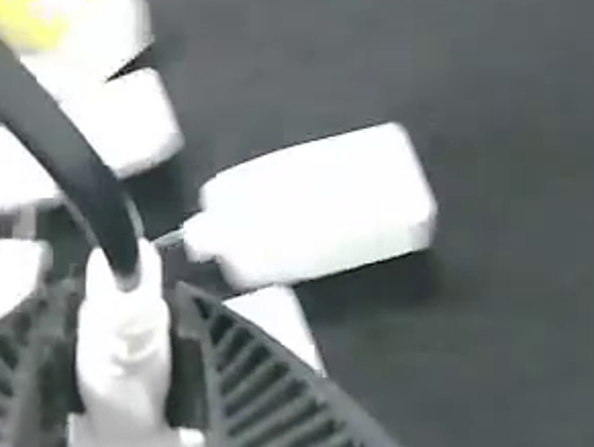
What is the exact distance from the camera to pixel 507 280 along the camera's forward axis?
231 mm

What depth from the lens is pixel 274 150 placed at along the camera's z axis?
0.820ft

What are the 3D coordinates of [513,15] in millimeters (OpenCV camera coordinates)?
(60, -58, 267)

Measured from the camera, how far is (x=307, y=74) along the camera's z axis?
0.856ft

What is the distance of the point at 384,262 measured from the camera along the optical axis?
0.234m

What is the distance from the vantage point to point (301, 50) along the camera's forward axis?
10.43 inches

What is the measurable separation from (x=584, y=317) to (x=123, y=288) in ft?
0.464

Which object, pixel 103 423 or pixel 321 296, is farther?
pixel 321 296

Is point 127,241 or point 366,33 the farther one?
point 366,33

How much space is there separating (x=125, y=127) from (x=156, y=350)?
0.398ft

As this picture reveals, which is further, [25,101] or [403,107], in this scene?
[403,107]

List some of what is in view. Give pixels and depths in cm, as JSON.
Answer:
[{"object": "white plug", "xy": [123, 380], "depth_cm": 11.9}]

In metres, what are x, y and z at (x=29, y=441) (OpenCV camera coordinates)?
(-0.030, 0.024, 0.102)

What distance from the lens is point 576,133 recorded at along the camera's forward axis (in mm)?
249

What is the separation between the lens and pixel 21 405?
0.100 meters

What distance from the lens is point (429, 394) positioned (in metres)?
0.219

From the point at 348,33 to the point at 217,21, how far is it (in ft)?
0.126

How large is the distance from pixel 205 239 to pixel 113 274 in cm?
11.2
